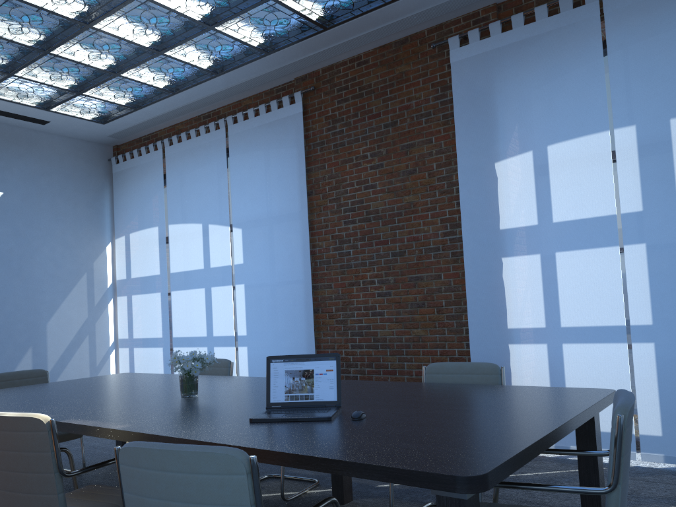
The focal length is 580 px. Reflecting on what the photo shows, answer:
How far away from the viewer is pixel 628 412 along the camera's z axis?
203 cm

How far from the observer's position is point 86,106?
7.30m

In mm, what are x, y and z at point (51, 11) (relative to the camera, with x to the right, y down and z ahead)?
(-2463, -2283, 5034)

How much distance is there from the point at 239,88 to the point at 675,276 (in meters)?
5.00

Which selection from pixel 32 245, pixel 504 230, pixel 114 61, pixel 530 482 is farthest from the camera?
pixel 32 245

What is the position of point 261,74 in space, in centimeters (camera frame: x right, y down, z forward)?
(-86, -227, 656)

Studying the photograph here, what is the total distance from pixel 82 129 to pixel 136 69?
88.4 inches

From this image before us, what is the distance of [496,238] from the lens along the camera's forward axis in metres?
5.17

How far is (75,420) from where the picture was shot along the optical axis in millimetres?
3062

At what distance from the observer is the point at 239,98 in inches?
286

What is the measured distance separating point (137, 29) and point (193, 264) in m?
3.08

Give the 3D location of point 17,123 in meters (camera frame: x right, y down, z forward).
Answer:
(-4.22, -2.02, 7.70)

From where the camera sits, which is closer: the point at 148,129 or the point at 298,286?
the point at 298,286

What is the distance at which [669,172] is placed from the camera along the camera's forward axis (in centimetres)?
437

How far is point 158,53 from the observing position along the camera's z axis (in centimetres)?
593

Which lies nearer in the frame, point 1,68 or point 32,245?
point 1,68

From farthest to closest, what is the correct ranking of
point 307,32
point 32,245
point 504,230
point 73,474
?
point 32,245 > point 307,32 > point 504,230 > point 73,474

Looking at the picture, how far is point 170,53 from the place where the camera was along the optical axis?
5.96 meters

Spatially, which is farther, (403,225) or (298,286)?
(298,286)

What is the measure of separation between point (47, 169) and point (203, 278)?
2.81 m

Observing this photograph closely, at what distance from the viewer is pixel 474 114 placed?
531 cm

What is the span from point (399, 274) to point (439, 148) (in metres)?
1.28

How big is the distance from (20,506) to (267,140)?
500 centimetres
